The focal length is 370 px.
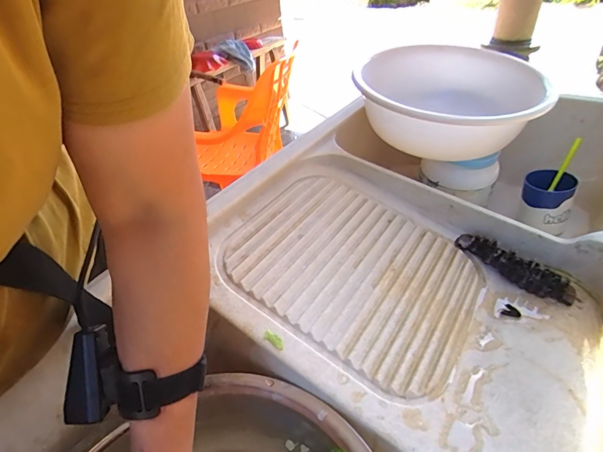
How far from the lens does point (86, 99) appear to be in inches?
7.25

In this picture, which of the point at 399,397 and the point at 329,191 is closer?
the point at 399,397

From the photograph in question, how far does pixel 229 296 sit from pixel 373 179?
0.309 metres

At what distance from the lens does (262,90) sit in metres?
1.155

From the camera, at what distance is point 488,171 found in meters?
0.686

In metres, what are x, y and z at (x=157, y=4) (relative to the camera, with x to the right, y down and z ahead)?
(-0.068, -0.105, 0.176)

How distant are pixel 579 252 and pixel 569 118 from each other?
14.31 inches

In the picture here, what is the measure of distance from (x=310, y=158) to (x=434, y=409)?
1.324 feet

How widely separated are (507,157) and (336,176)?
46.8 centimetres

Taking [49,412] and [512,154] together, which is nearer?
[49,412]

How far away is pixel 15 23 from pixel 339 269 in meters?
0.388

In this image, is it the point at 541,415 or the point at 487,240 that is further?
the point at 487,240

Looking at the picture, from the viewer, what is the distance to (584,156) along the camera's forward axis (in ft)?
2.350

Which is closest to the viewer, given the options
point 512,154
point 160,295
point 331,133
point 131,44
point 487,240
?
point 131,44

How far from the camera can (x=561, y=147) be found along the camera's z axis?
2.377ft

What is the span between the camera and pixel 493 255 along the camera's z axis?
0.498 meters

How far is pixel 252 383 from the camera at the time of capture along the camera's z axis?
0.398m

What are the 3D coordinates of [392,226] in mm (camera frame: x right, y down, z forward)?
(131, 1, 535)

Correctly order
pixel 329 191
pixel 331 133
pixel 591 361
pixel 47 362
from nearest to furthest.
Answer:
pixel 47 362 → pixel 591 361 → pixel 329 191 → pixel 331 133

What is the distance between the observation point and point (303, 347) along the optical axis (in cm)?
39.4

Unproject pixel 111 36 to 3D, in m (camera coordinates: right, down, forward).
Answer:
(-0.086, -0.086, 0.168)

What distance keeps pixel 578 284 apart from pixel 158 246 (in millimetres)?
508

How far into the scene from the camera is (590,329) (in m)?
0.434
